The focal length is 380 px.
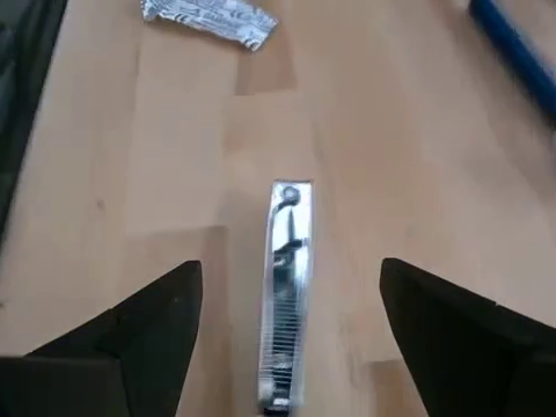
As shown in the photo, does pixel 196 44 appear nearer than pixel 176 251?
No

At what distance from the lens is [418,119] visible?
6.79 inches

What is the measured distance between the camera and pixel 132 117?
181mm

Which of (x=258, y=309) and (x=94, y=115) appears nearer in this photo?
(x=258, y=309)

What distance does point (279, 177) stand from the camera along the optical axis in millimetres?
160

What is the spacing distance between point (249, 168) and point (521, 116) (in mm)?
124

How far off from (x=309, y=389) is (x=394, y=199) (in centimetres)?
7.9

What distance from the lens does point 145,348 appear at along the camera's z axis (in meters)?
0.065

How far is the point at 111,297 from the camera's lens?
13.8cm

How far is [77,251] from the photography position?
0.147 meters

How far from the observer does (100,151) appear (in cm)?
17.1

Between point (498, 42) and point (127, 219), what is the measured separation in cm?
19.6

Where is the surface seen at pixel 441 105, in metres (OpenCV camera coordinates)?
(0.076, -0.048, 0.176)

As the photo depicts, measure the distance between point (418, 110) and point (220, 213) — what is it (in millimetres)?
103

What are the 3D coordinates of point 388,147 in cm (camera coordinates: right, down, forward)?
(4.8, -2.7, 16.6)

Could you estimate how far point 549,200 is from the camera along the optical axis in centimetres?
15.0

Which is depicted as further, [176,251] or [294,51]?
[294,51]

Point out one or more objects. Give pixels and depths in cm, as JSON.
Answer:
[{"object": "metal nail clipper", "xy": [284, 289], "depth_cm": 12.8}]
